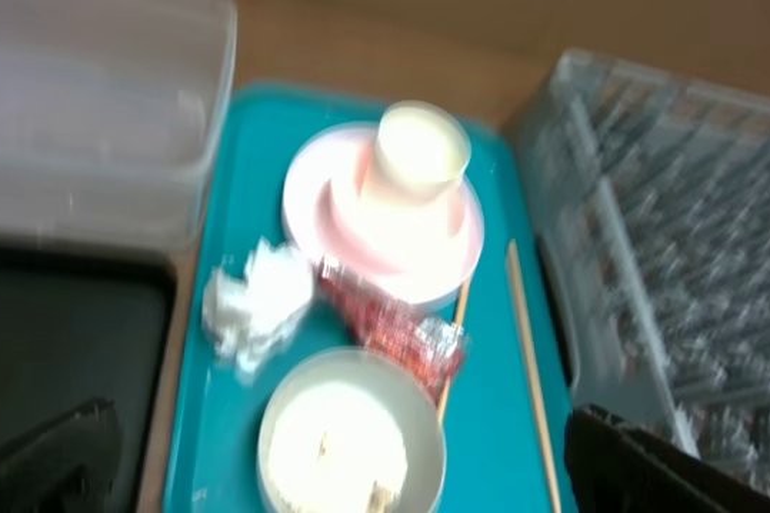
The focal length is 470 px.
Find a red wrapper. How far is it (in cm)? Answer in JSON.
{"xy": [422, 342], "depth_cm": 34.7}
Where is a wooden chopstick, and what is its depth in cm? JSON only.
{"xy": [517, 285], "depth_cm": 43.1}
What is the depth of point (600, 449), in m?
0.083
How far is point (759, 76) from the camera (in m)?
0.646
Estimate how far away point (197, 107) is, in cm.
43.6
